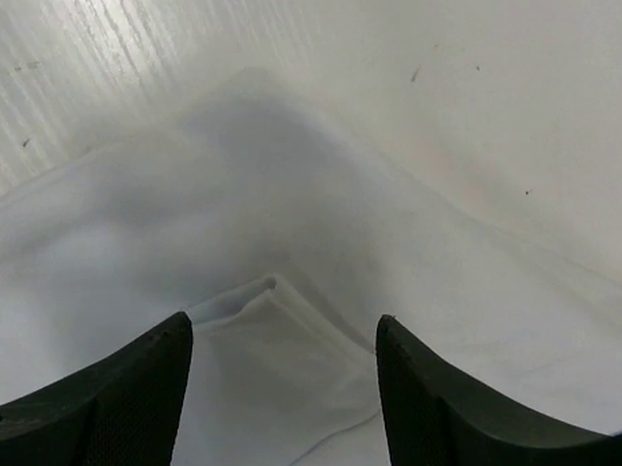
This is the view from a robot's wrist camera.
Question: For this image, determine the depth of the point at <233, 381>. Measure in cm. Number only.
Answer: 18.8

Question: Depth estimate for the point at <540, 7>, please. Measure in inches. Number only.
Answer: 7.6

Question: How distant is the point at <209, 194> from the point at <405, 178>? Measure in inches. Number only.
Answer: 2.7

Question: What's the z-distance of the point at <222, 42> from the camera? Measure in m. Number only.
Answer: 0.167

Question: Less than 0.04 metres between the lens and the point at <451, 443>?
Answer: no

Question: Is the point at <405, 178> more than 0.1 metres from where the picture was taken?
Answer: yes

